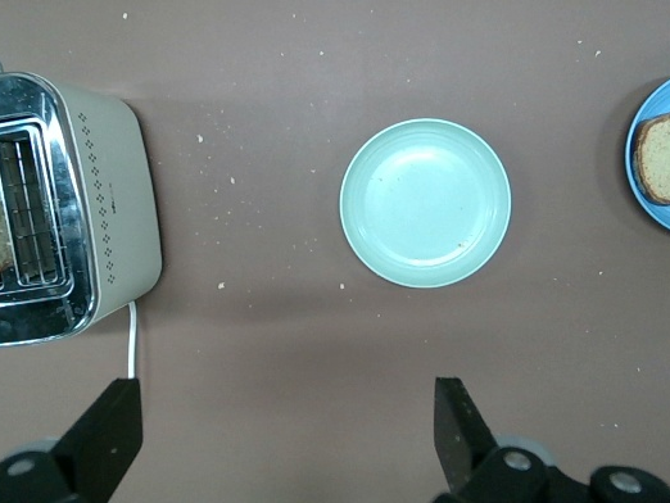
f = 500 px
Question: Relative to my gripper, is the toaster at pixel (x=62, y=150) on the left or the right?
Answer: left

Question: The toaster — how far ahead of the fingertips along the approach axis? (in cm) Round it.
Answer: 28

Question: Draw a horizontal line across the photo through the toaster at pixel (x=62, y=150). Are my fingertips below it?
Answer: yes

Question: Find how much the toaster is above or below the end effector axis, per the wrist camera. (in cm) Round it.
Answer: up by 8

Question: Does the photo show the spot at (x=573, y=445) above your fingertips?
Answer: no

